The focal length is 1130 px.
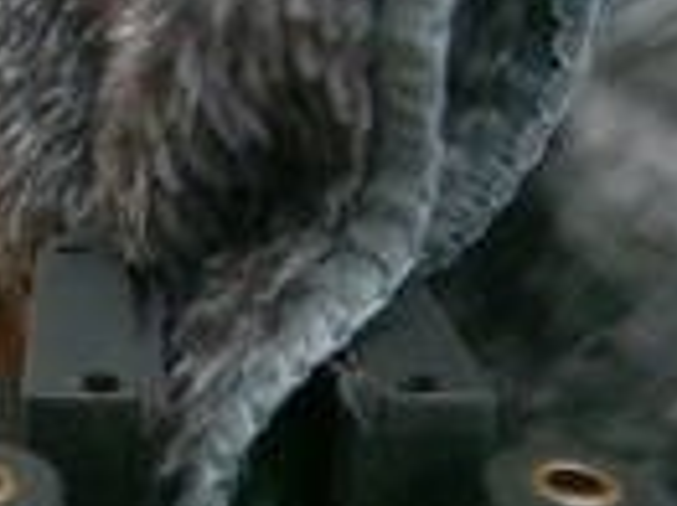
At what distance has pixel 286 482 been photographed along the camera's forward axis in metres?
0.096

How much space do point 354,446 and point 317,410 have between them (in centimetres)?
1.0

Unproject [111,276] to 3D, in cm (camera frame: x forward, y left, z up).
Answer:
(10.1, 2.1, -0.2)

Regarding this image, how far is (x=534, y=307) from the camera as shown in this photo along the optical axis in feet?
0.447

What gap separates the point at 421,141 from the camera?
9.3cm

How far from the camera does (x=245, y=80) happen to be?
98 millimetres

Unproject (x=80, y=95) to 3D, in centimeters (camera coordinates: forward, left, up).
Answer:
(13.0, 3.0, 1.8)

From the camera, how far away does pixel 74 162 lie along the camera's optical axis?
0.124 metres

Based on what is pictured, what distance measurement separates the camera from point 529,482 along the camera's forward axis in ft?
0.262

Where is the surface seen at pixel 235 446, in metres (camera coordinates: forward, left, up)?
(0.088, 0.008, -0.015)

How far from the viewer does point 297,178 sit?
0.326 feet

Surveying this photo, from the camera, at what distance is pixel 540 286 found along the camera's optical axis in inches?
5.38

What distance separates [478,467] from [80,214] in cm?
5.5

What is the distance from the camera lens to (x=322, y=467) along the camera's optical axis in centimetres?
9.4

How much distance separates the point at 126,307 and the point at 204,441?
1.5 cm

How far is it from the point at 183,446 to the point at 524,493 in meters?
0.027
